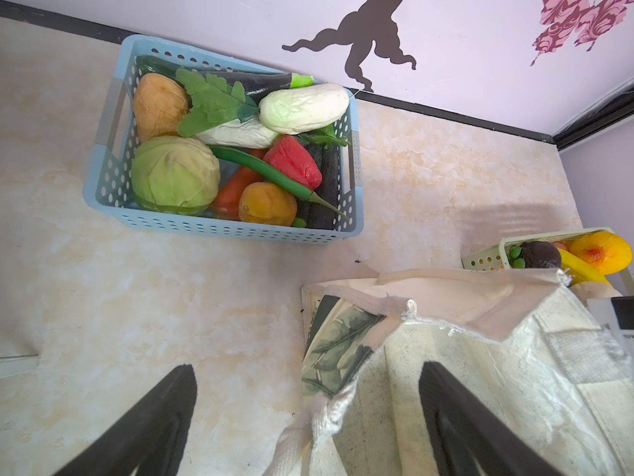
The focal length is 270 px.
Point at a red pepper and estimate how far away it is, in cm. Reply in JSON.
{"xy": [292, 160], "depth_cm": 33.6}
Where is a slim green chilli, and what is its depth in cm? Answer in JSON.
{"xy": [225, 153], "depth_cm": 34.5}
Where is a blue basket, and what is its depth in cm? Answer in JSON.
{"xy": [108, 195], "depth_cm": 27.7}
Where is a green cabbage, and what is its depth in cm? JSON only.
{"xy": [175, 165], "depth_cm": 27.6}
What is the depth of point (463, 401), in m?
0.07
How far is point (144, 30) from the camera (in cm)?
42.0
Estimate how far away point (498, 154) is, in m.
0.58
